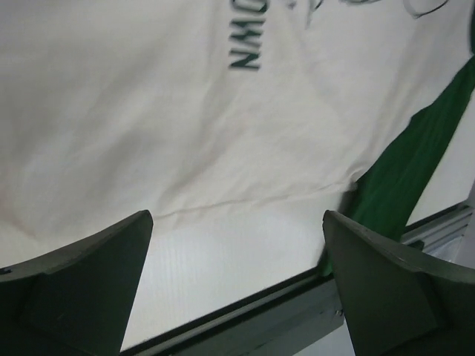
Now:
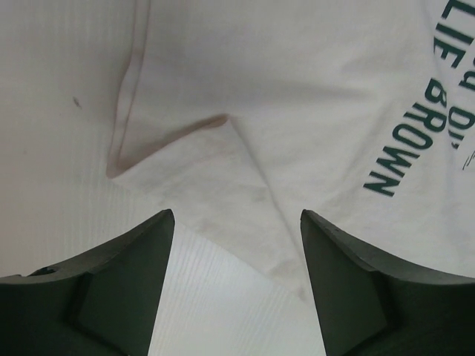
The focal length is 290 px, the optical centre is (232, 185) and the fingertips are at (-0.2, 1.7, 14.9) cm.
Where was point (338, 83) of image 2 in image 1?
out of view
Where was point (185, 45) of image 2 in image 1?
out of view
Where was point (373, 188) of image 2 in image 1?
[239, 66]
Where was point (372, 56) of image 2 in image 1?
out of view
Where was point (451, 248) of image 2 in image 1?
[328, 105]
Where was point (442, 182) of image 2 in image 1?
[295, 43]
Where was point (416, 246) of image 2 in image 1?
[301, 113]
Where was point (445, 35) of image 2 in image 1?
out of view
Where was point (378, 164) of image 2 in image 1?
[232, 42]
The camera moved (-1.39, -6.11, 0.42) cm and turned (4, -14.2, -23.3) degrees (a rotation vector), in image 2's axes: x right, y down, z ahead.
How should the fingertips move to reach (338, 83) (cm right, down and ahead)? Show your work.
Same point in image 1: out of view, so can't triangulate
Estimated depth ≈ 18.6 cm
Right of the camera ≈ 7.0 cm
Down from the camera ≈ -6.7 cm
Offset = (right, down, depth) − fingertips = (7.0, -6.7, 18.6) − (-0.2, 1.7, 14.9) = (7.2, -8.4, 3.7) cm
If I closed now, would that point be between the fingertips? no
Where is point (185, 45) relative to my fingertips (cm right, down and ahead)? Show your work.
Same point in image 1: out of view, so can't triangulate
Estimated depth ≈ 17.1 cm
Right of the camera = (x − centre x) × depth ÷ focal length = (185 − 232) × 17.1 ÷ 290 = -2.8 cm
Down from the camera = (y − centre y) × depth ÷ focal length = (45 − 185) × 17.1 ÷ 290 = -8.3 cm
Offset = (right, down, depth) − fingertips = (-2.8, -8.3, 17.1) − (-0.2, 1.7, 14.9) = (-2.6, -10.0, 2.2) cm
If I closed now, would that point be between the fingertips? no
